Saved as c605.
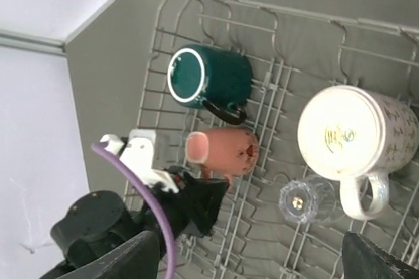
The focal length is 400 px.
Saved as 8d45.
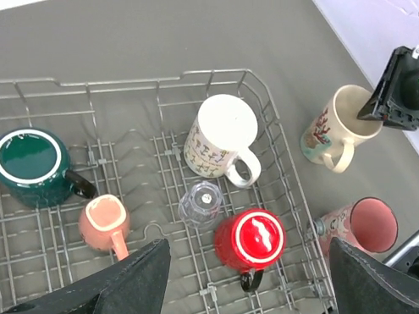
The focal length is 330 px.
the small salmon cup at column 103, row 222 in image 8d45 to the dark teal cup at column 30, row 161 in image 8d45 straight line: 11.4 centimetres
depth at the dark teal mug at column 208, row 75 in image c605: 50.5 centimetres
